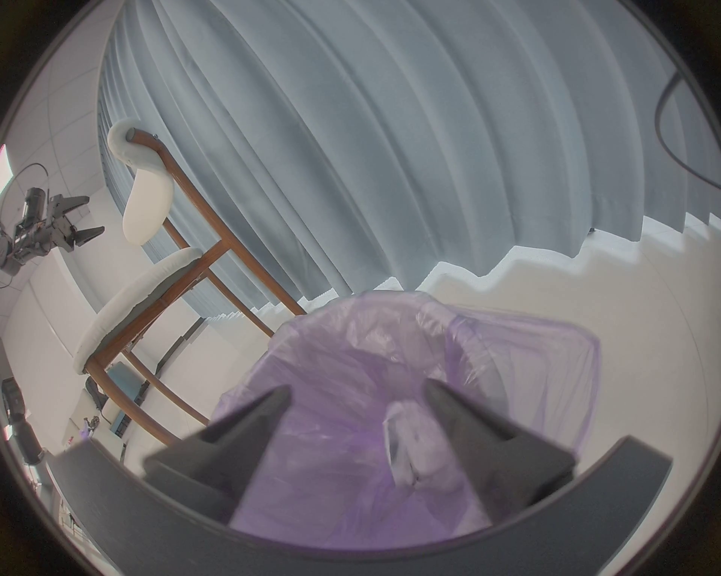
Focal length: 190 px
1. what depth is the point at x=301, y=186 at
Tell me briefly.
Around 440 mm.
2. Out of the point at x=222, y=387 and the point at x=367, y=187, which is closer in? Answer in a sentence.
I'd say the point at x=367, y=187.
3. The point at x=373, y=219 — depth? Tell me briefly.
Roughly 395 mm from the viewpoint.
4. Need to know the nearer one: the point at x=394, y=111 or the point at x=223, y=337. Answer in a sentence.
The point at x=394, y=111 is in front.
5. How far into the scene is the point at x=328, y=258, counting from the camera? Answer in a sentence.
It's 566 mm away.
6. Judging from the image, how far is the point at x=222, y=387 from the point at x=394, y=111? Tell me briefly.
Just about 1106 mm.
